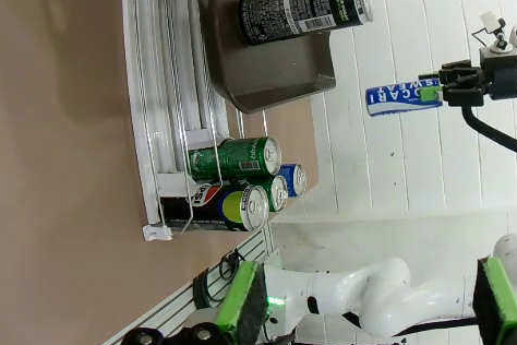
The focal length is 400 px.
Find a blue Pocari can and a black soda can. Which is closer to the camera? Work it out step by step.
Blue Pocari can: pixel (401, 97), depth ≈ 65.2 cm
Black soda can: pixel (328, 2), depth ≈ 40.7 cm
Compare the depths: 40.7 < 65.2
Closer to the camera: black soda can
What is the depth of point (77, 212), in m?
0.368
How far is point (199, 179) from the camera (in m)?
0.534
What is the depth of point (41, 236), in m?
0.319
